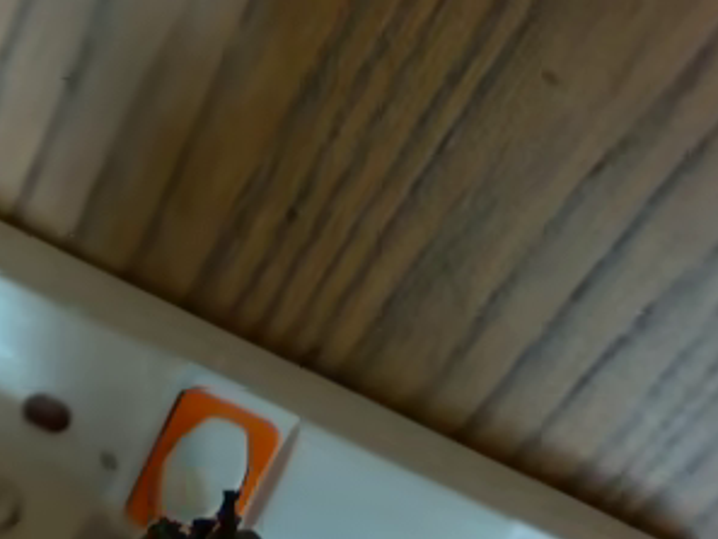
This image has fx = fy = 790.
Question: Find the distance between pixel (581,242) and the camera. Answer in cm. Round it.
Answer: Around 13 centimeters

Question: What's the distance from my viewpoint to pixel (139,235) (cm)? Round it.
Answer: Around 12 centimeters

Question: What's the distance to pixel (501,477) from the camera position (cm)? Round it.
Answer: Around 13 centimeters

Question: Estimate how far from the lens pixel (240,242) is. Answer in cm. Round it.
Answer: Around 12 centimeters

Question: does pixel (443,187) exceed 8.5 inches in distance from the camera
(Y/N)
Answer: N

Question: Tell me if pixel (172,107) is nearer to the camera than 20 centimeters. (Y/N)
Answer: Y

